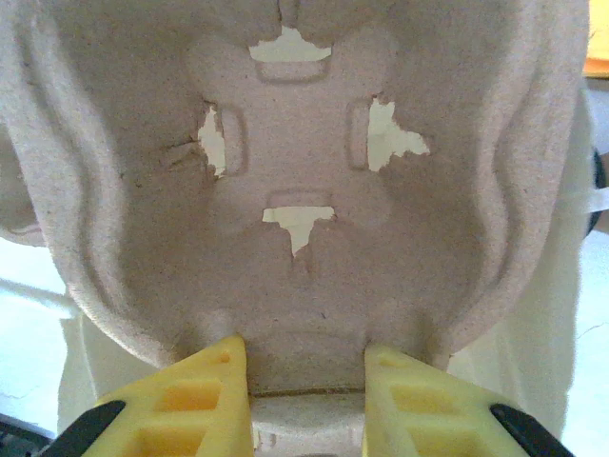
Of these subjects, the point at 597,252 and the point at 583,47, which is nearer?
the point at 583,47

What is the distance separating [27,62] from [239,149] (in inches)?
2.11

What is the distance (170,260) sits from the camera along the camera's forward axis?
0.094 m

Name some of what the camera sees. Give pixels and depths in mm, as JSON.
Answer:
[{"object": "moulded-pulp cup carrier", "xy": [295, 171], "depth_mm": 113}]

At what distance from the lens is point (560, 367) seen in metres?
0.338

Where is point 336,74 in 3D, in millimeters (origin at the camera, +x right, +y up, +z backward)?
(9, 43, -104)

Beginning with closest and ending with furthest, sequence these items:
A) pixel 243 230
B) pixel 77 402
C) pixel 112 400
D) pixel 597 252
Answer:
pixel 112 400, pixel 243 230, pixel 597 252, pixel 77 402

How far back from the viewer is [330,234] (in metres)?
0.113

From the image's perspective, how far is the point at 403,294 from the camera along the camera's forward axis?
0.304 feet

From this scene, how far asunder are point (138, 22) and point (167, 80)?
0.014 m

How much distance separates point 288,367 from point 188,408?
23mm

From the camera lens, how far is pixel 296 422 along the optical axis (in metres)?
0.087

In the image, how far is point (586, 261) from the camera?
32.9cm

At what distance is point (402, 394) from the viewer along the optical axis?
0.071 meters

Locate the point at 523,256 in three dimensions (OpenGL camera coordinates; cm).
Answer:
(4.6, -0.6, -7.8)

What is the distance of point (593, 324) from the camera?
33.2 centimetres

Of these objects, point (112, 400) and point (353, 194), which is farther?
point (353, 194)

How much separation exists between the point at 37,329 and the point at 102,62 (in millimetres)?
400
